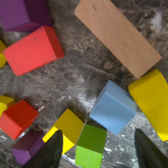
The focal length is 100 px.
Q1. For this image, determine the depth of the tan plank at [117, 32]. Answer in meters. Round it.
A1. 0.08m from the camera.

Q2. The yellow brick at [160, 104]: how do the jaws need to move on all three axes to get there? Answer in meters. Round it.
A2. You'd move 0.05m right, 0.03m up and 0.01m forward.

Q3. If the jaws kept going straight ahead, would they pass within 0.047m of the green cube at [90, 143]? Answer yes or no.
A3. Yes

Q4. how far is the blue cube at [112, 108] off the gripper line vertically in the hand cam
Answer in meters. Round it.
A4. Target offset 0.03m up.

